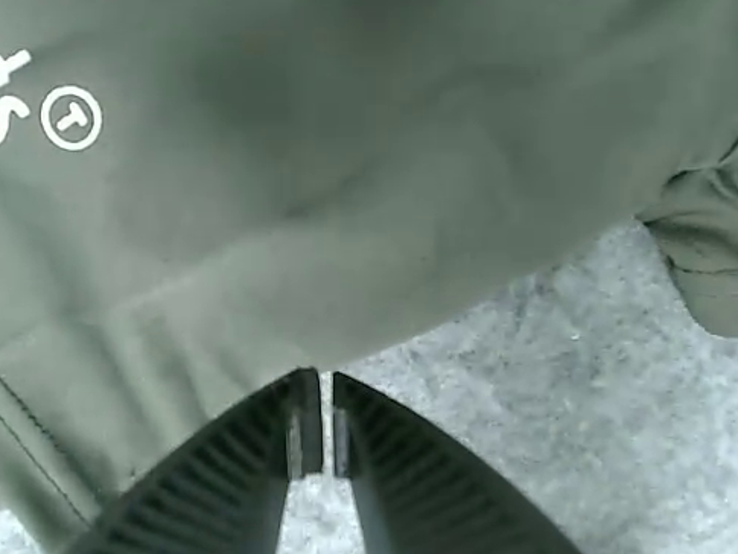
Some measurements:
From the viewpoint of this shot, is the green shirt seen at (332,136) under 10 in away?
Yes
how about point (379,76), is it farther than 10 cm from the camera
Yes
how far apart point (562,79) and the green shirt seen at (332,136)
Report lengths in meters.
0.051 m
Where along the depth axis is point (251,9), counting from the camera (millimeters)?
141 mm
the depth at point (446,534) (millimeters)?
90 mm
